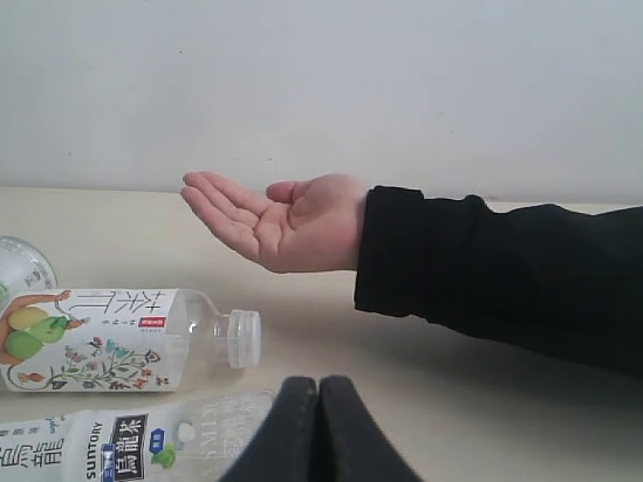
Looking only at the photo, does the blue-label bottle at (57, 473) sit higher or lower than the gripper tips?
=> lower
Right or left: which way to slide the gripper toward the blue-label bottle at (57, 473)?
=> left
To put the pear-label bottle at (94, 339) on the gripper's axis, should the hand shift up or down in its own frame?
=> down
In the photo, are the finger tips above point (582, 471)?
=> yes
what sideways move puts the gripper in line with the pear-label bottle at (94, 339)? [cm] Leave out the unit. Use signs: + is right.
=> -13.8
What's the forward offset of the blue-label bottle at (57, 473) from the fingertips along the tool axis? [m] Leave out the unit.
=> 0.123
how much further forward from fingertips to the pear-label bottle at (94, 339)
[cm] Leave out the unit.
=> 23.0
